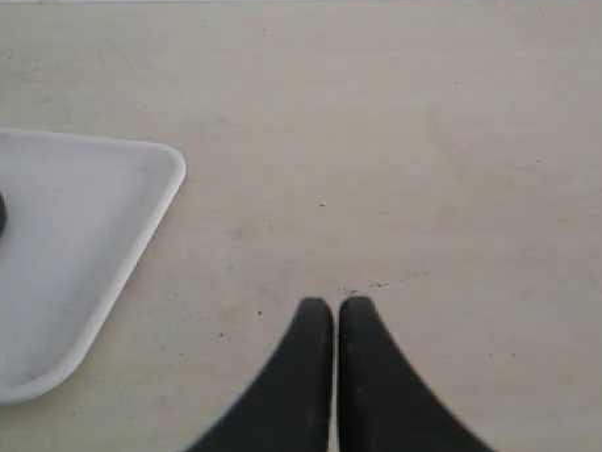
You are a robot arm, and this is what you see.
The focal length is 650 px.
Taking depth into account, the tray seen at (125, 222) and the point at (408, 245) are 165 mm apart.
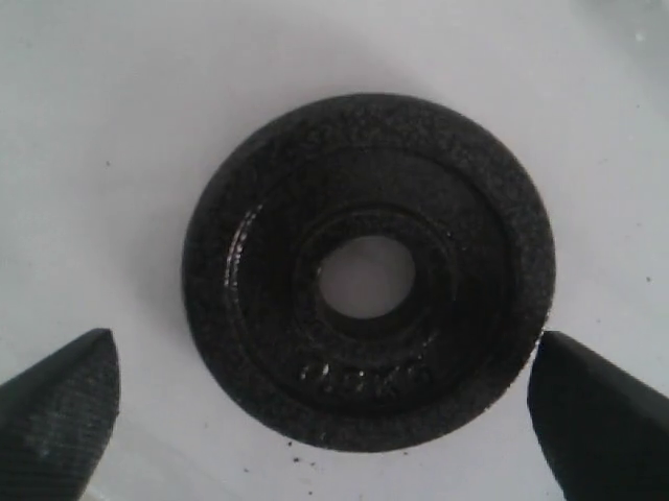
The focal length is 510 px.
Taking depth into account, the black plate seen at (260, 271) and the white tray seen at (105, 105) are 54 mm apart.
